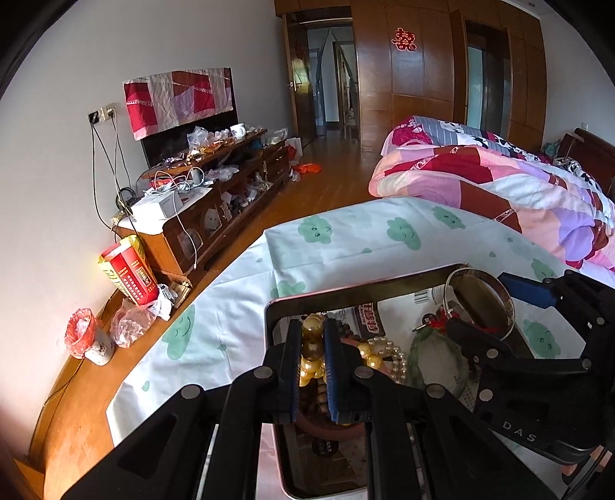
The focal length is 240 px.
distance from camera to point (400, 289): 21cm
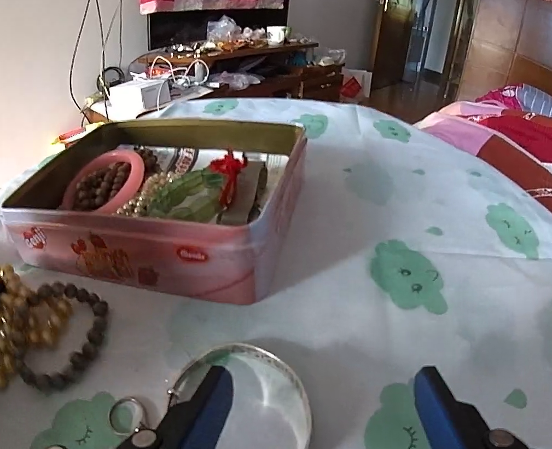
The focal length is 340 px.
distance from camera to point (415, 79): 384cm
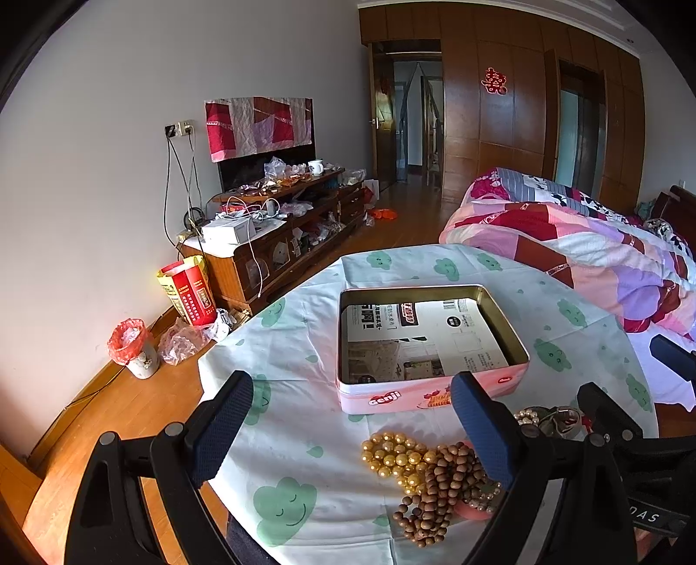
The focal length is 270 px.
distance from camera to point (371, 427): 24cm
